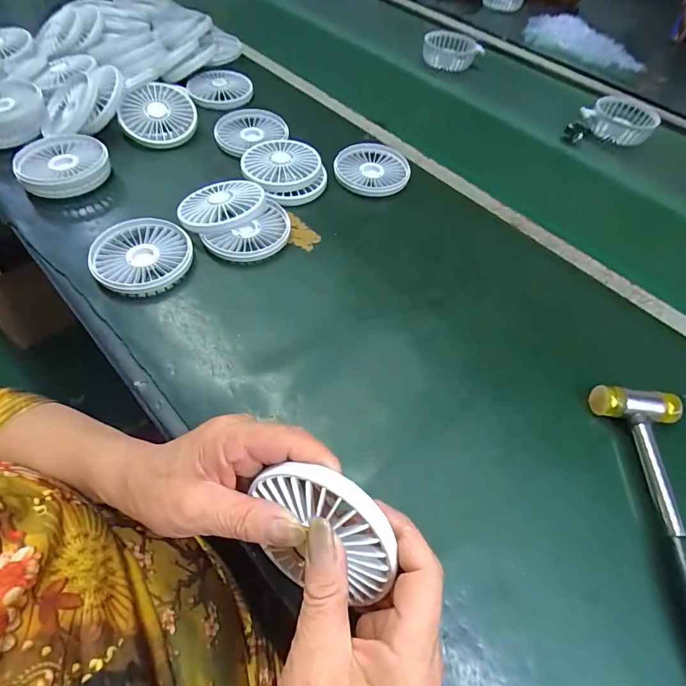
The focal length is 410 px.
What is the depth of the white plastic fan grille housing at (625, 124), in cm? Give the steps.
Opposite edges: (582, 107), (653, 133)
Physical size ~ 11.8 cm
Apparent size = sqrt((653 - 582)**2 + (133 - 107)**2) = 76 px
Distance = focal length * physical size / apparent size = 410 * 11.8 / 76 = 63.7 cm
